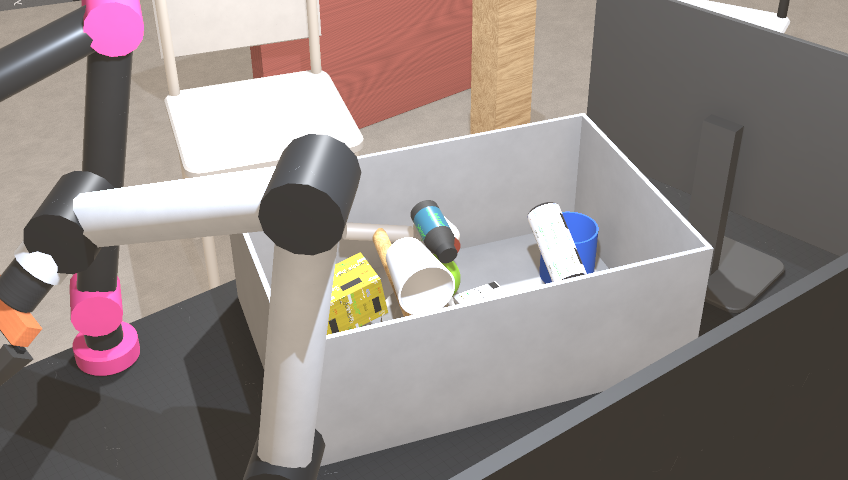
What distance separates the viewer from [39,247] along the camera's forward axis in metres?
1.30

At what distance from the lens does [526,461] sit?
3.859ft

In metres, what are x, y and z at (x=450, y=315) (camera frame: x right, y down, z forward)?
(0.034, 0.097, 1.464)

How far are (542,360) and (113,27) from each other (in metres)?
0.71

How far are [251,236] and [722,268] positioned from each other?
76.7 cm

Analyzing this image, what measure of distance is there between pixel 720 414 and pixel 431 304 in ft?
1.44

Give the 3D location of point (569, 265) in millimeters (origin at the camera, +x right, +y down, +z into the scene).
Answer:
(219, 38, 1714)

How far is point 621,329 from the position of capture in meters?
1.59

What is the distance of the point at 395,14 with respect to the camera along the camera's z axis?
11.751 feet

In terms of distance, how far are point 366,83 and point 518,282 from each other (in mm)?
1908

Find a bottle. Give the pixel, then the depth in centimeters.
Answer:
(434, 230), 168.5 centimeters

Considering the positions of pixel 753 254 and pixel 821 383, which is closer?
pixel 821 383

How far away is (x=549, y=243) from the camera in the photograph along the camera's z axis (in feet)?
5.69

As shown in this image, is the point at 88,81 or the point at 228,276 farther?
the point at 228,276

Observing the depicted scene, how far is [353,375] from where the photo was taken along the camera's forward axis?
4.807 feet

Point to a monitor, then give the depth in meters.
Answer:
(727,128), 1.705 meters

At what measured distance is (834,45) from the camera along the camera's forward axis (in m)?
4.19

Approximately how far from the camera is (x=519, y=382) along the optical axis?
62.21 inches

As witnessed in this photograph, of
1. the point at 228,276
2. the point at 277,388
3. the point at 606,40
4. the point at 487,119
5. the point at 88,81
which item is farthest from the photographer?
the point at 487,119
